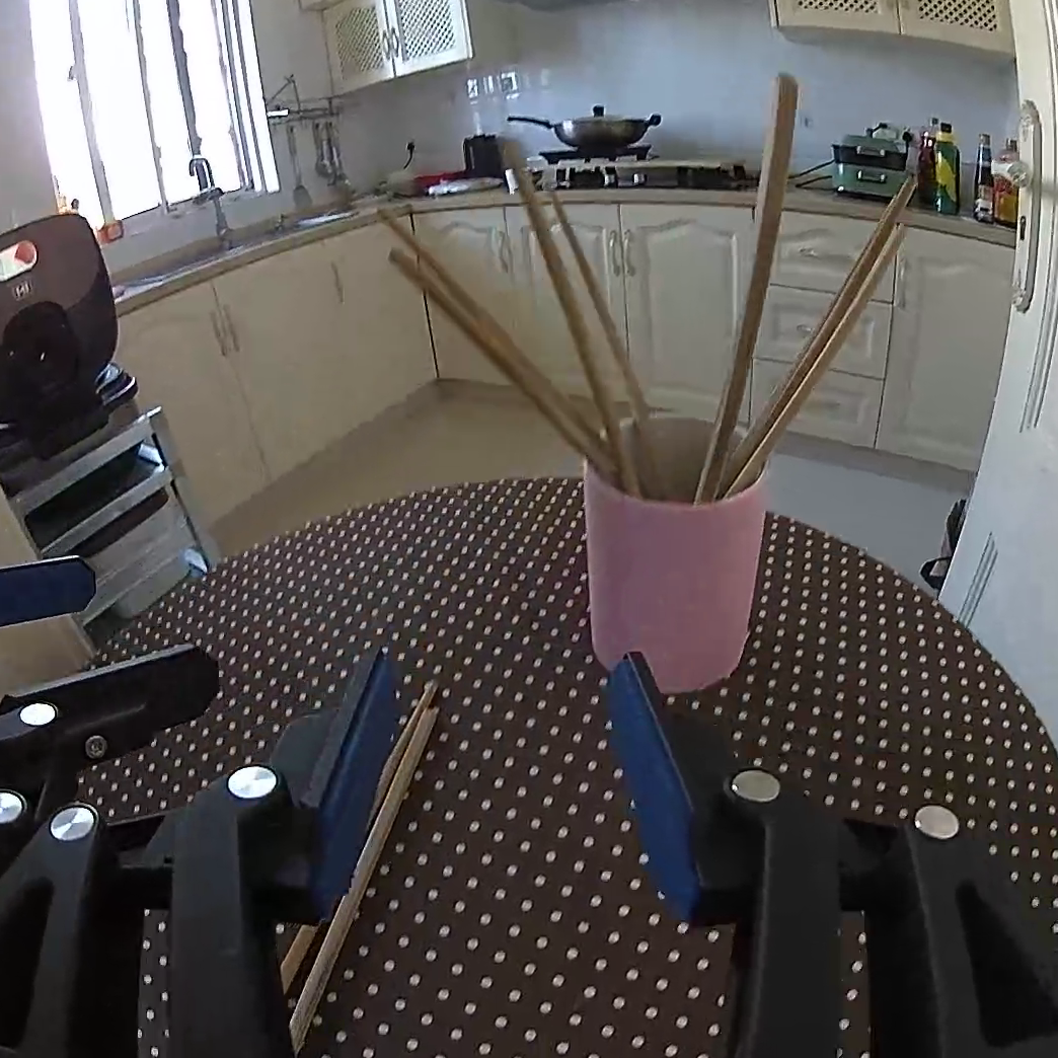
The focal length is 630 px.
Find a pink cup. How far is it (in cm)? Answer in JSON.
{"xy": [674, 565], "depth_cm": 23.5}
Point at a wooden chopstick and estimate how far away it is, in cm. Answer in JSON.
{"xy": [308, 1004], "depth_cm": 16.6}
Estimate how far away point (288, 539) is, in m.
0.432
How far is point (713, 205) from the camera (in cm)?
148.3
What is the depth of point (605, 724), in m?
0.270
